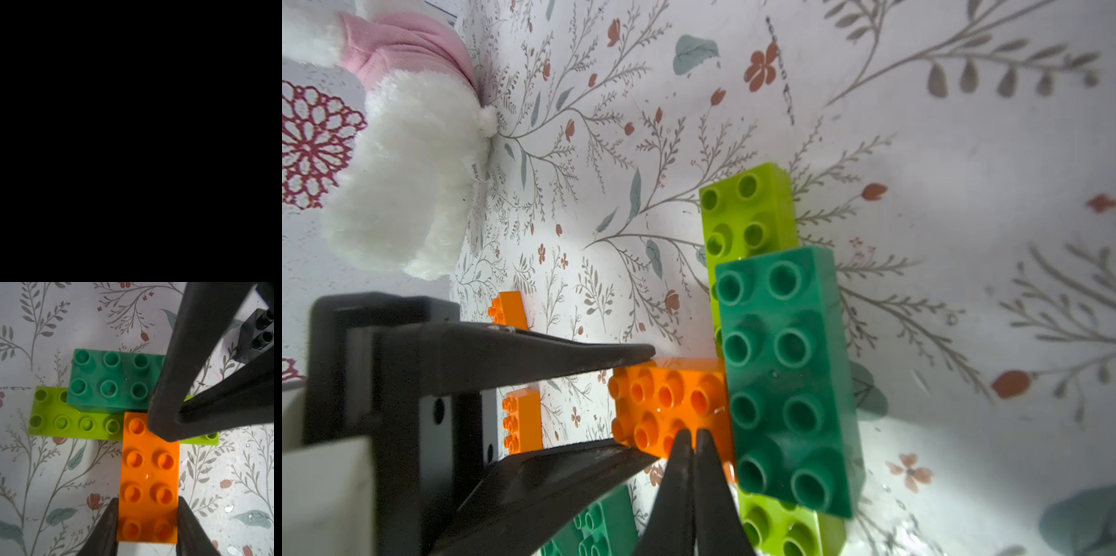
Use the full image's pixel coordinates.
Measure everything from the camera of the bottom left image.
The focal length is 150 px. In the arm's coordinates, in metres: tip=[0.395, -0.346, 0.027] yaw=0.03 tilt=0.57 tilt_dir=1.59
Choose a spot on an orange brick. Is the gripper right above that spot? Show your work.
Orange brick: pixel (149, 476)
Going straight down, the gripper lands at: (149, 504)
Gap right in the image ≈ 0.001 m
Gap up in the image ≈ 0.019 m
Image right, in the arm's axes = (cos(yaw), sin(yaw)) = (cos(0.03), sin(0.03)) = (1.000, 0.030)
Image up, in the arm's axes = (-sin(yaw), cos(yaw)) = (-0.030, 1.000)
Move = gap right × image right + gap up × image up = 0.001 × (1.000, 0.030) + 0.019 × (-0.030, 1.000) = (0.000, 0.019) m
New position = tip + move = (0.395, -0.346) + (0.000, 0.019) = (0.395, -0.327) m
Distance to move = √(0.000² + 0.019²) = 0.019 m
Lined up (within 0.02 m)? 0.019 < 0.02, so yes
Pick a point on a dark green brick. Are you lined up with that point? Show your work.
Dark green brick: pixel (112, 381)
Going straight down, the gripper lands at: (149, 504)
Gap right in the image ≈ -0.021 m
Gap up in the image ≈ 0.069 m
Image right, in the arm's axes = (cos(yaw), sin(yaw)) = (cos(0.03), sin(0.03)) = (1.000, 0.030)
Image up, in the arm's axes = (-sin(yaw), cos(yaw)) = (-0.030, 1.000)
Move = gap right × image right + gap up × image up = -0.021 × (1.000, 0.030) + 0.069 × (-0.030, 1.000) = (-0.023, 0.068) m
New position = tip + move = (0.395, -0.346) + (-0.023, 0.068) = (0.372, -0.278) m
Distance to move = √((-0.023)² + 0.068²) = 0.072 m
Lined up (within 0.02 m)? 0.072 ≥ 0.02, so no
